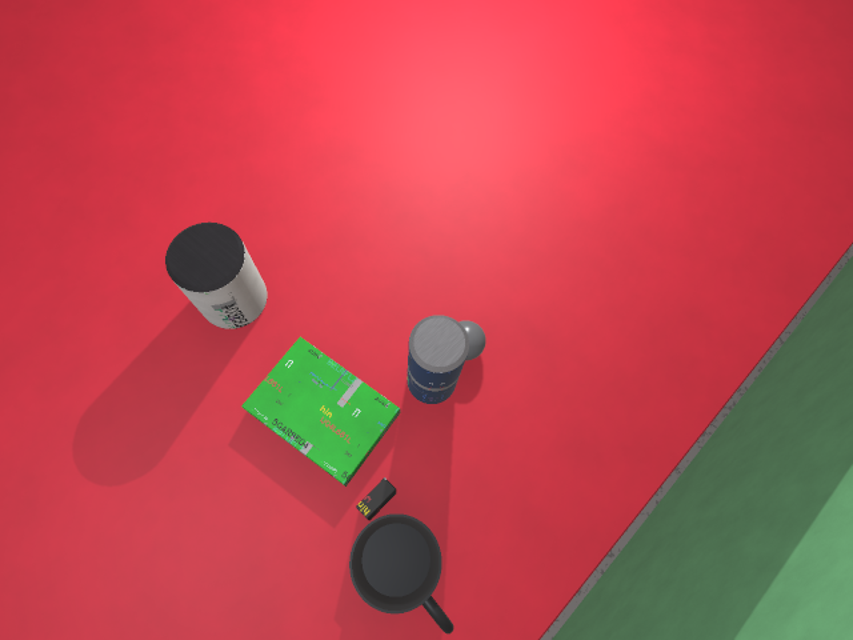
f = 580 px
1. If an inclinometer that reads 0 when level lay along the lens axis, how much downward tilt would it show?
69°.
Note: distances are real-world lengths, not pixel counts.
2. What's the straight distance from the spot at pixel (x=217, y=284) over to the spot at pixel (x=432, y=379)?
21.8 cm.
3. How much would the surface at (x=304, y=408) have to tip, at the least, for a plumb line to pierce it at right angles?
0°.
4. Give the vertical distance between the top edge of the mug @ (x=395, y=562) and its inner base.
7.7 cm.
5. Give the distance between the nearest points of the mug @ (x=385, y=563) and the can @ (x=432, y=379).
11.6 cm.
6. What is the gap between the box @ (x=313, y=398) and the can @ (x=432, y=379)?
2.2 cm.
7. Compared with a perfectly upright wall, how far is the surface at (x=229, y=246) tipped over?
89°.
